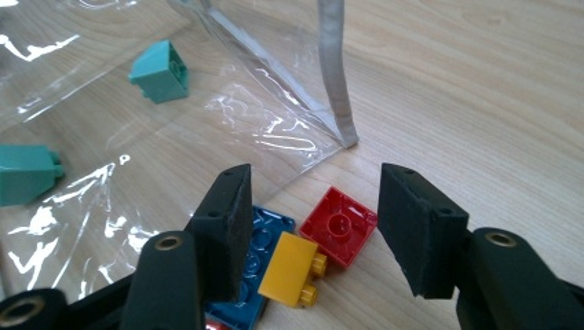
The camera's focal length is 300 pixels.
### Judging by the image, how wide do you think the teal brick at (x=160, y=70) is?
roughly 39 millimetres

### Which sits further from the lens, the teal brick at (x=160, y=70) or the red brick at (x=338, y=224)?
I'd go with the teal brick.

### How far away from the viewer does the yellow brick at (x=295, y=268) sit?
Depth: 143 millimetres.

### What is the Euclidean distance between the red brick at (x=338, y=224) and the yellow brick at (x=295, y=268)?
My estimate is 37 millimetres.

